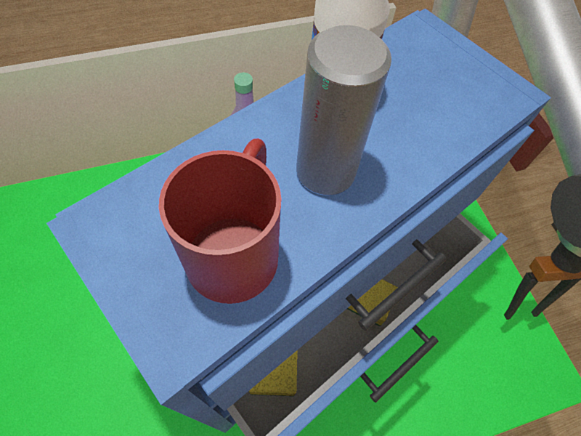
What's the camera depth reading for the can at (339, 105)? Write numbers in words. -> two hundred seventy-three millimetres
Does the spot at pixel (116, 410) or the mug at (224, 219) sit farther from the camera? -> the spot at pixel (116, 410)
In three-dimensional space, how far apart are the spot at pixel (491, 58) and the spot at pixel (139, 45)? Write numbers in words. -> eight hundred sixteen millimetres
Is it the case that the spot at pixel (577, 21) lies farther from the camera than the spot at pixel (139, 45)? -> no
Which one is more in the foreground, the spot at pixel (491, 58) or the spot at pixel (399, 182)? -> the spot at pixel (399, 182)
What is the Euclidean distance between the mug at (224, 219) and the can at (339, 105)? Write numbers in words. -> one hundred thirty-six millimetres
